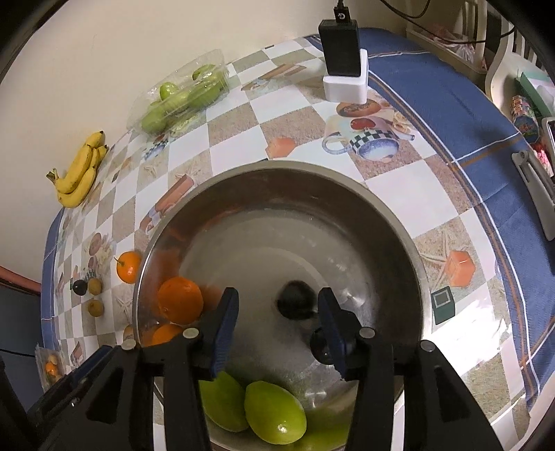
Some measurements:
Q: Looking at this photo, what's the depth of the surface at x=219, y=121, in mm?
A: 249 mm
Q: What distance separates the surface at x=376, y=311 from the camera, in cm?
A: 13.0 cm
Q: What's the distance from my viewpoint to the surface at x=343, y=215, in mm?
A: 148 mm
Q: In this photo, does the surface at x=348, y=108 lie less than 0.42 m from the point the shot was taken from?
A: yes
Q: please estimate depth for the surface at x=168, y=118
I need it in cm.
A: 26.6 cm
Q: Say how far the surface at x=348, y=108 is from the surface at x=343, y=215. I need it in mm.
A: 141 mm
